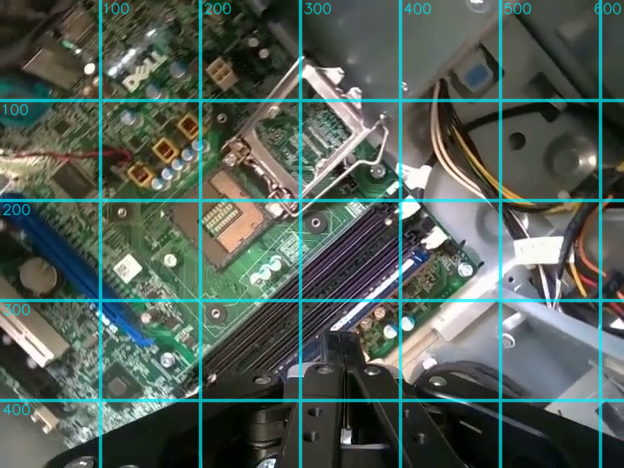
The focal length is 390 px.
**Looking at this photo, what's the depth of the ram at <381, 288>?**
~18.7 cm

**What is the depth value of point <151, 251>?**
~21.0 cm

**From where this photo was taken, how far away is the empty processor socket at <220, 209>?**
~20.8 cm

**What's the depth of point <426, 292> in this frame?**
~21.2 cm

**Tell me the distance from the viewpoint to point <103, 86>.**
~20.2 cm

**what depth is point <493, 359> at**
~22.9 cm

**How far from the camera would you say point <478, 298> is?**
~21.7 cm

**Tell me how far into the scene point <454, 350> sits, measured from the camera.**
~22.9 cm

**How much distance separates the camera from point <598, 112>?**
~20.8 cm

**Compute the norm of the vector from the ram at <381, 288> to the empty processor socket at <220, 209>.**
~9.4 cm

